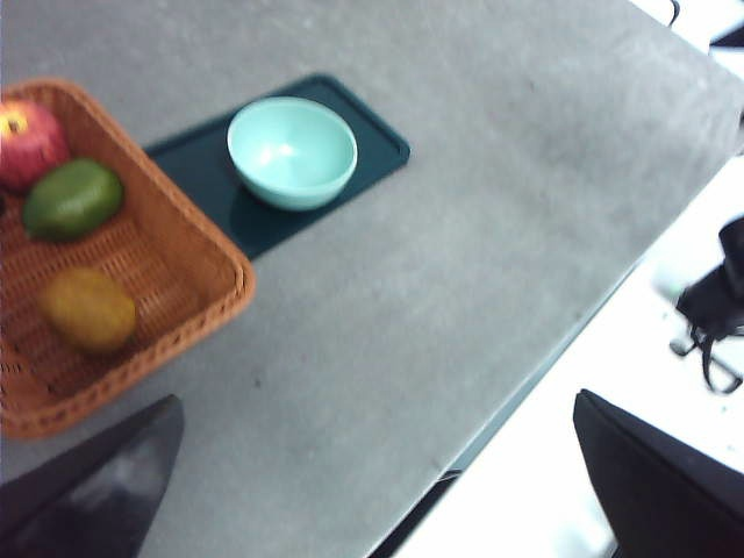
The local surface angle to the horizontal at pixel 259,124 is 70°.
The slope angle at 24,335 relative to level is 1°.
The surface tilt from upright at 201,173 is 88°.
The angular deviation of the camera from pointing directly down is 33°.
